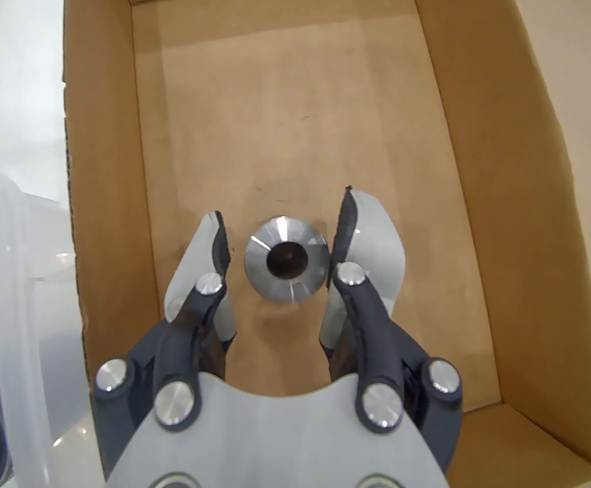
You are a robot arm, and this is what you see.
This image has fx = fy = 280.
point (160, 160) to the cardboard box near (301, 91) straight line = 10 cm
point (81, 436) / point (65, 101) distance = 20 cm
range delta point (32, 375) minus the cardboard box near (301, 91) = -9 cm
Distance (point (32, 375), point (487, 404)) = 23 cm
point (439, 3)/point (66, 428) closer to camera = point (439, 3)
